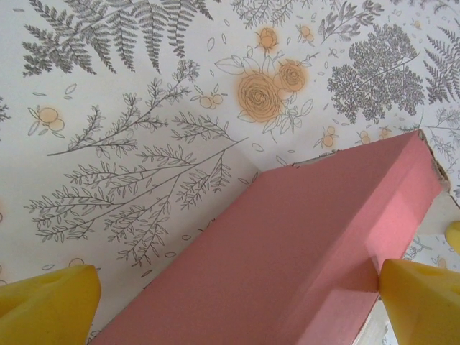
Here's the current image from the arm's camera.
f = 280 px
Which way is the paper box seen at (283, 269) from the gripper, left or right? Tell me briefly.
Answer:
It's right for the paper box seen at (283, 269).
vertical distance from gripper axis to the paper box seen at (283, 269) (tool frame), in mm? Tell me briefly.
Answer:
2 mm up in the wrist view.
